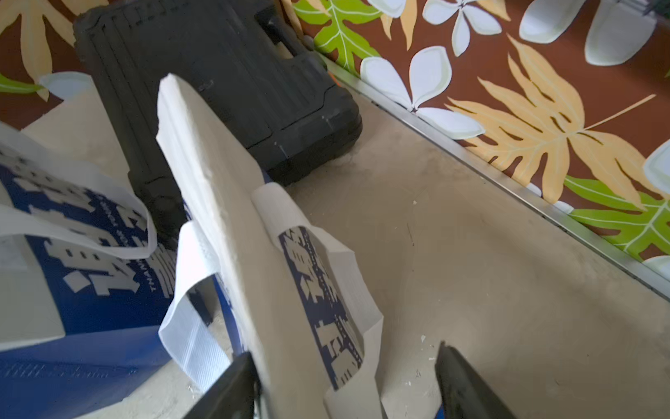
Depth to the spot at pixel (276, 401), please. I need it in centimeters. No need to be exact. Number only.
8
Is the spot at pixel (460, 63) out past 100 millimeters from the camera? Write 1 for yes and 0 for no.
1
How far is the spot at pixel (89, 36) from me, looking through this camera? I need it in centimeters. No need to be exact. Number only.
40
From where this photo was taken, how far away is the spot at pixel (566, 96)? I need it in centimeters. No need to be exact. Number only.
30
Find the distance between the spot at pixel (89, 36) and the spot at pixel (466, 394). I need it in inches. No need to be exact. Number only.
22
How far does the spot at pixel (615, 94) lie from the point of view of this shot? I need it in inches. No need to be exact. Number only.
11
